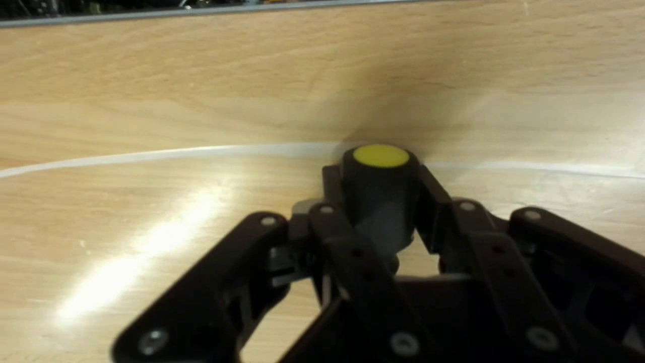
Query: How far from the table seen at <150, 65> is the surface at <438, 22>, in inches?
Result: I get 5.2 in.
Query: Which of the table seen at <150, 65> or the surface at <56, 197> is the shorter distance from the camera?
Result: The table seen at <150, 65>, I think.
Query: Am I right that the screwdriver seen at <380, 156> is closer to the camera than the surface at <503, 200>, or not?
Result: yep
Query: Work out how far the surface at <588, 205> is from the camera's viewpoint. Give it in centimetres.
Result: Close to 18.7 cm.
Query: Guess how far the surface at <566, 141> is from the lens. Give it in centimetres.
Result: It's roughly 17.6 cm from the lens.
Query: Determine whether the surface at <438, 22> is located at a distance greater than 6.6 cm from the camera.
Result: yep
